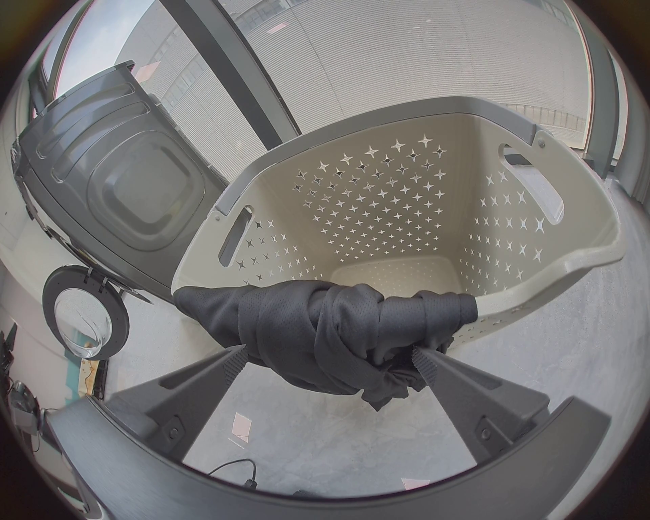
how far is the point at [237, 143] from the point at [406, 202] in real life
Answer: about 71.6 cm
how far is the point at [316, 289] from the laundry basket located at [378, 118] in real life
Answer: about 24.1 cm
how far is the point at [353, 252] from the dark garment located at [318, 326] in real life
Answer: about 37.8 cm
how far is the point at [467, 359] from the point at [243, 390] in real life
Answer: about 57.6 cm
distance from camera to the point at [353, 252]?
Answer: about 45.7 cm
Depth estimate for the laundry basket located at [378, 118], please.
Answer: about 19.5 cm
